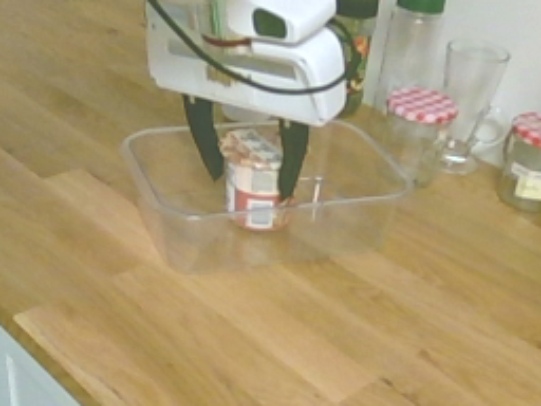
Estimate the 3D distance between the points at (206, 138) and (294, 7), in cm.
19.1
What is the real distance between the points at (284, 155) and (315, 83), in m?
0.098
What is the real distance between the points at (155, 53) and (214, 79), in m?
0.068
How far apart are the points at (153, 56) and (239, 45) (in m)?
0.113
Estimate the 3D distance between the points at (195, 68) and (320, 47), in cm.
13.6
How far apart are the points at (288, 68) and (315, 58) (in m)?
0.036
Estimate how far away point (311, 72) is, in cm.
68.2
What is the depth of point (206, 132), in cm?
81.5
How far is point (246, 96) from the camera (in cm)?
74.6
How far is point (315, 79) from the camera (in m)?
0.685
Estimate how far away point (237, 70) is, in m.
0.734
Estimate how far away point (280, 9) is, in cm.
65.8
